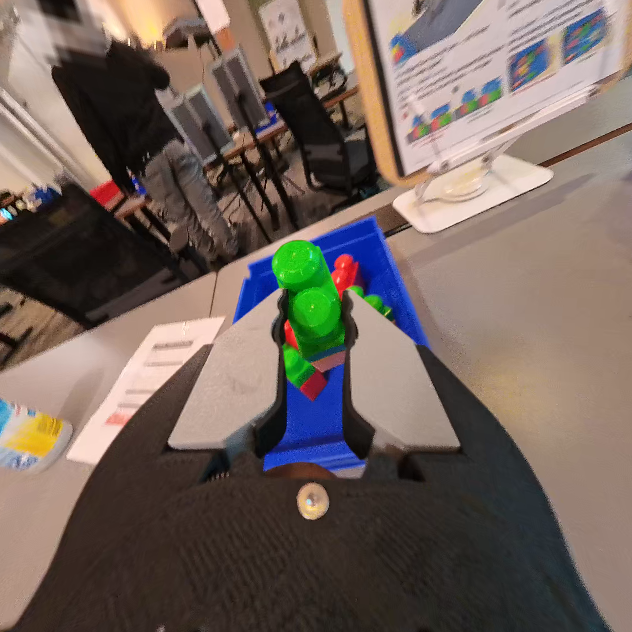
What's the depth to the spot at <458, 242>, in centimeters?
42.6 cm.
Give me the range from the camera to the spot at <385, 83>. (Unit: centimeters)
31.2 cm.
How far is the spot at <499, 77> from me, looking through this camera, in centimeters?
32.2 cm.
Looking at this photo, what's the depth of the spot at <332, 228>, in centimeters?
60.6 cm.
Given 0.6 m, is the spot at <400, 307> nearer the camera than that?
Yep.
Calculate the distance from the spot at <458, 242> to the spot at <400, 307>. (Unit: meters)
0.218 m.
